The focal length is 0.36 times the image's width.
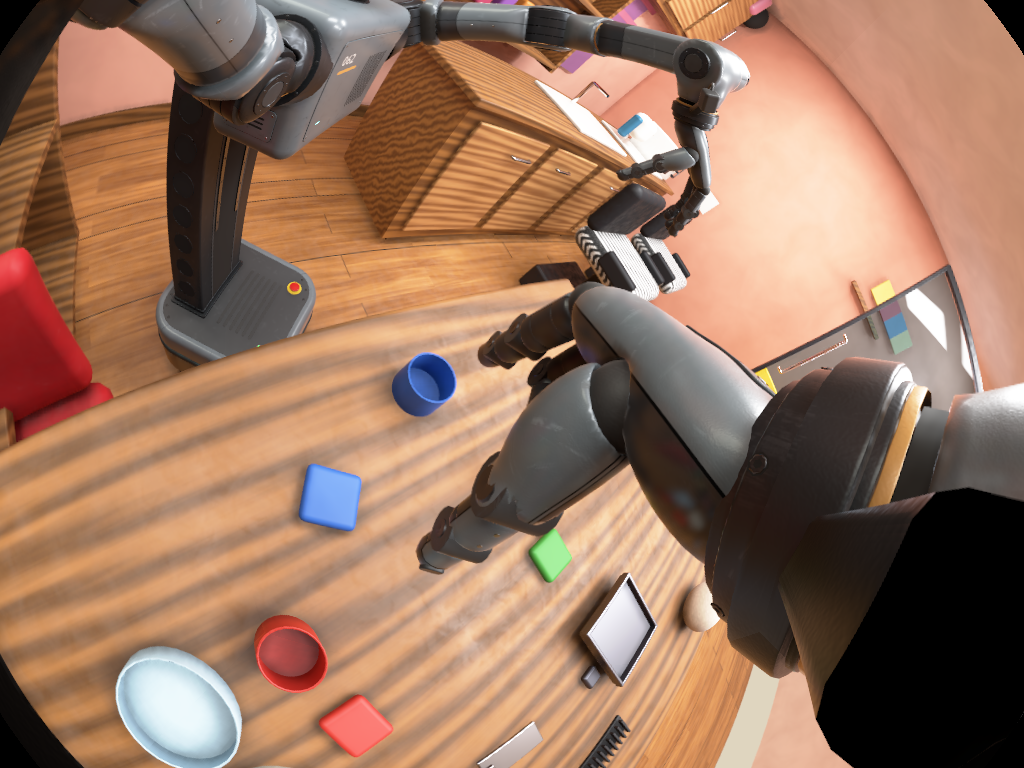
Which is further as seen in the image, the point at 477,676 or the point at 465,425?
the point at 465,425

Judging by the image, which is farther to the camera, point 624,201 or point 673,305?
point 673,305

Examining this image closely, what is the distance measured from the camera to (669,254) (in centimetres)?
262.0

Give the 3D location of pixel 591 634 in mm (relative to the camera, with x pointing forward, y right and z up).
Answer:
(512, 135, -425)

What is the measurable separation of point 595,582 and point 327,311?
4.212ft

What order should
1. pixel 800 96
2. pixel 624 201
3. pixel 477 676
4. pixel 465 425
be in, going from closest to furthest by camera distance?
pixel 477 676, pixel 465 425, pixel 624 201, pixel 800 96

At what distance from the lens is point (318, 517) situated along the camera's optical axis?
0.36 m

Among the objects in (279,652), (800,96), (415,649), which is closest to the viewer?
(279,652)

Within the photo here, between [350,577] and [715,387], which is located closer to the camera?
[715,387]

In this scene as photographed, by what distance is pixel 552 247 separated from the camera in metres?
2.60

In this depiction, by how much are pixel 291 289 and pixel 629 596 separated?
1.19m

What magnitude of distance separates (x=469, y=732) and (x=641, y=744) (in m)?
0.48

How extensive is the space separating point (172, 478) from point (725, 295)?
12.178 ft

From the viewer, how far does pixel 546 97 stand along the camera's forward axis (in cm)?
150.7

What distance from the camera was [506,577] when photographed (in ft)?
1.65

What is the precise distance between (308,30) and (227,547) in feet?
1.95

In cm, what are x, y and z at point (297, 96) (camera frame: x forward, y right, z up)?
(28.8, -25.5, 34.2)

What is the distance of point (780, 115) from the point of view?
6.539ft

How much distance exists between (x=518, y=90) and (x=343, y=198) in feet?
3.22

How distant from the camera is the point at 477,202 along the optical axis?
1621 millimetres

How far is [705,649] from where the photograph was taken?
1.98m

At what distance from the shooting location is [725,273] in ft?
9.52

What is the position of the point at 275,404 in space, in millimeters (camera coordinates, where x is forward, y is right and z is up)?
(392, -295, -26)
